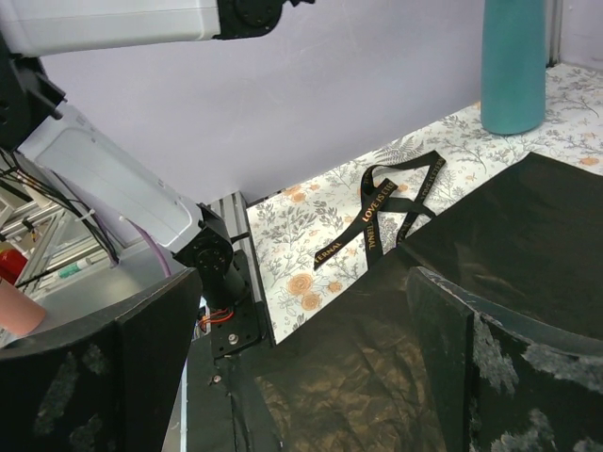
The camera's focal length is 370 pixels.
[INFO] point column 286, row 175 or point column 293, row 384 in front: Point column 293, row 384
[INFO] point column 23, row 314 distance from lens: 67.9 cm
[INFO] sensor-to-point column 448, row 415 distance: 11.0 cm
[INFO] distance camera to point column 447, row 354: 11.0 cm
[INFO] point column 167, row 325 depth (from camera): 11.5 cm
[INFO] point column 371, row 319 camera range: 44.7 cm
